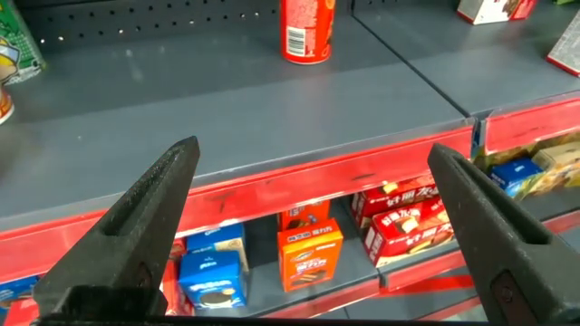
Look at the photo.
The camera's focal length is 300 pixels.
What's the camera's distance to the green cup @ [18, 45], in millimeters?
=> 339
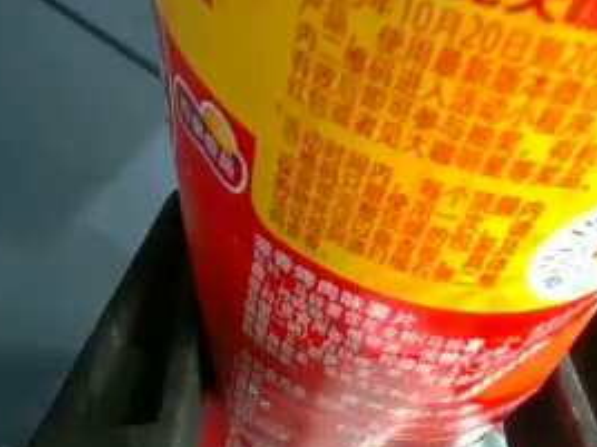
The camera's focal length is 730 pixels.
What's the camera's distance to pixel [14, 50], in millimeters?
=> 294
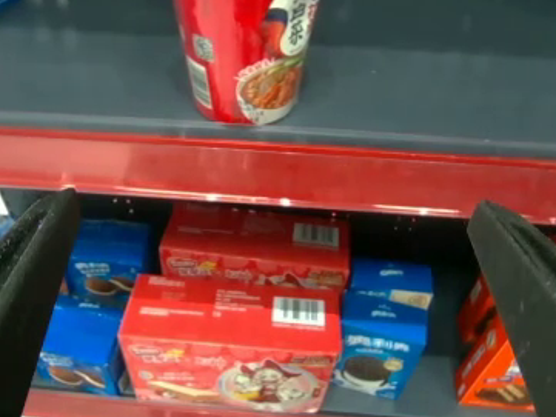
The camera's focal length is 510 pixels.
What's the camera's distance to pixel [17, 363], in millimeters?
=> 89
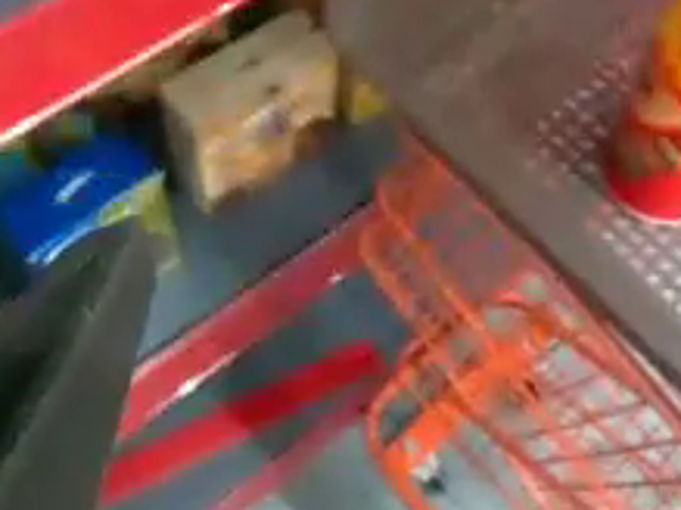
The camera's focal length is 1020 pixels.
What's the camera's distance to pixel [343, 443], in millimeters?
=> 1195
